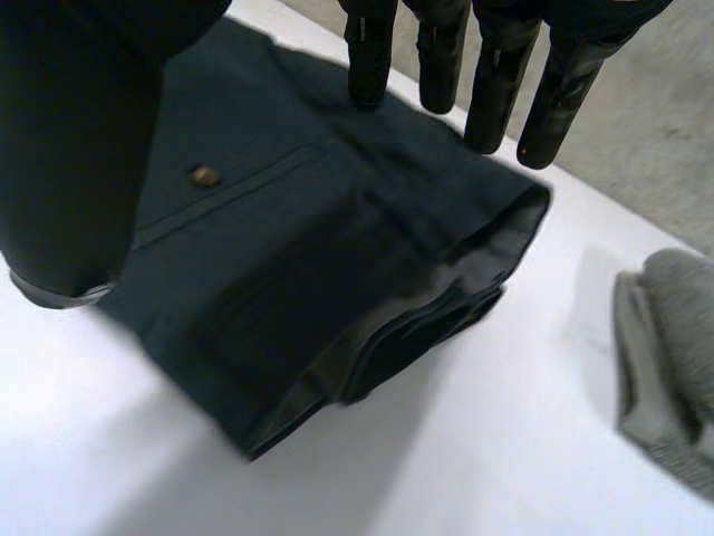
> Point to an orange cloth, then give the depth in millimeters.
no orange cloth visible
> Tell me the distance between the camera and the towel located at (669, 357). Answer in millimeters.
284mm
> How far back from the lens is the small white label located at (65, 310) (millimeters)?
not in view
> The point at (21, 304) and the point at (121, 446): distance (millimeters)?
74mm
